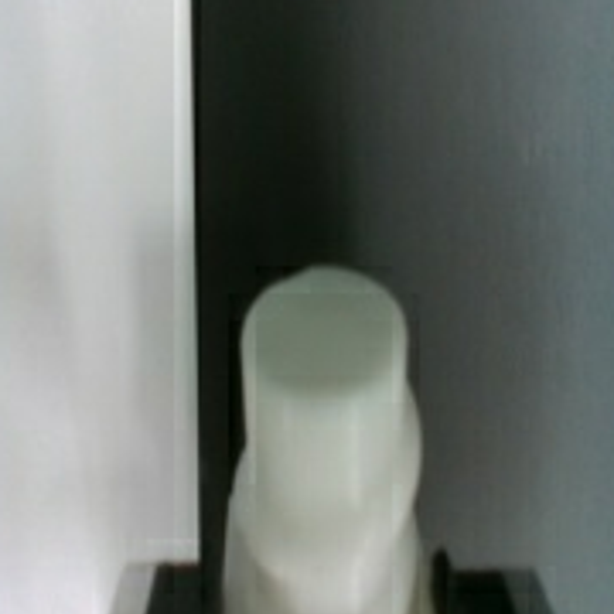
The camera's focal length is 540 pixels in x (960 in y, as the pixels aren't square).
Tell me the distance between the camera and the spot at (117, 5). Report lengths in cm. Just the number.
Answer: 10.2
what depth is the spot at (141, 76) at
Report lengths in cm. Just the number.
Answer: 10.5
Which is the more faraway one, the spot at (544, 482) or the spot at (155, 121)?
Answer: spot at (544, 482)
